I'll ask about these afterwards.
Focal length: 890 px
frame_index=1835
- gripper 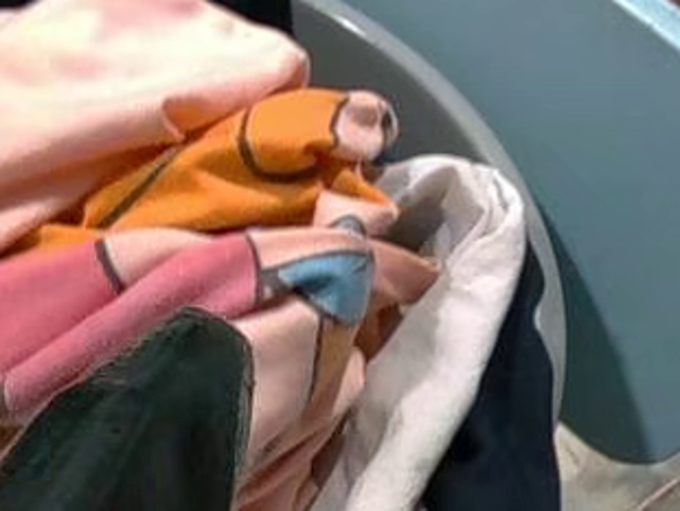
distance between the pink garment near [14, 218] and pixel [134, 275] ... 3.1 centimeters
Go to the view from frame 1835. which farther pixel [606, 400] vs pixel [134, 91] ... pixel [606, 400]
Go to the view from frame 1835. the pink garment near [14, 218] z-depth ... 20.7 centimeters
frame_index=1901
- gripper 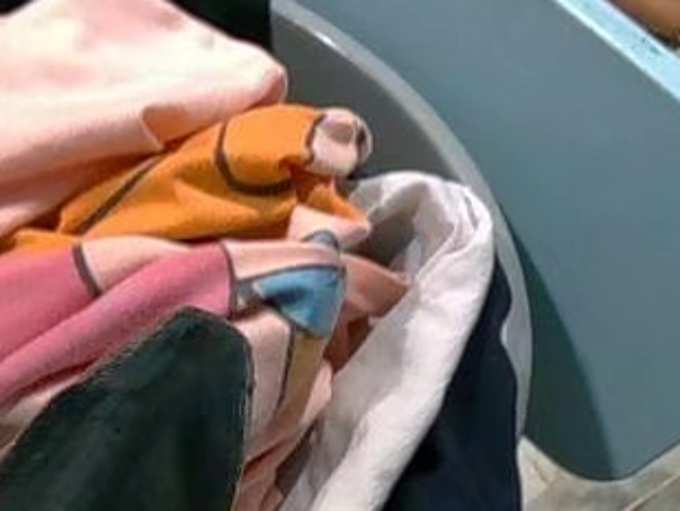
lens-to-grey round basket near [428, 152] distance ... 38.6 centimeters
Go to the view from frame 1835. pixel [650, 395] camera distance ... 39.0 centimeters
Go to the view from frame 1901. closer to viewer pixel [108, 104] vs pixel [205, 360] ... pixel [205, 360]
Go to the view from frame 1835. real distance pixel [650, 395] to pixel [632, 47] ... 16.0 centimeters
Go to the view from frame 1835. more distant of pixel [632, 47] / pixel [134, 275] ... pixel [632, 47]
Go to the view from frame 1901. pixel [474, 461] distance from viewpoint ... 24.2 centimeters
